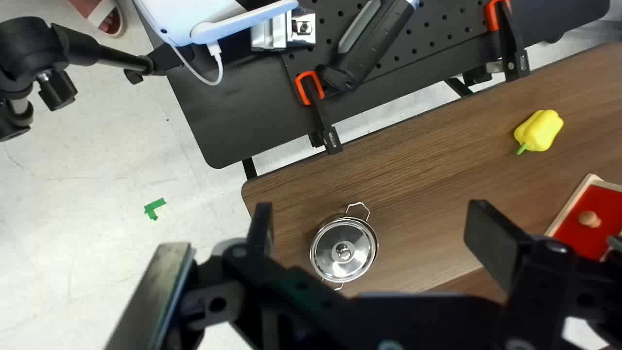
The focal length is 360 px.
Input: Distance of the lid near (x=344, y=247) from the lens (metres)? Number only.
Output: 0.535
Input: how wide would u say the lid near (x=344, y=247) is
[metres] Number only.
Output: 0.104
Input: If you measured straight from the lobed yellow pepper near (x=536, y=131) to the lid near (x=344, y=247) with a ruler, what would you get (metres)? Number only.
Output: 0.338
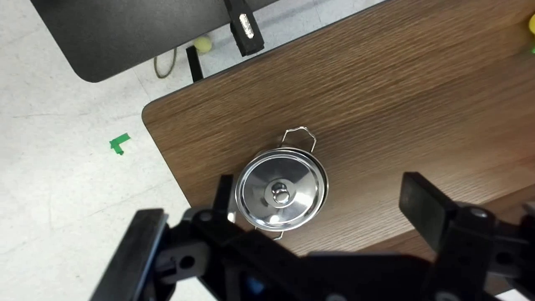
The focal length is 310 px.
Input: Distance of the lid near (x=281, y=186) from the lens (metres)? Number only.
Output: 0.352
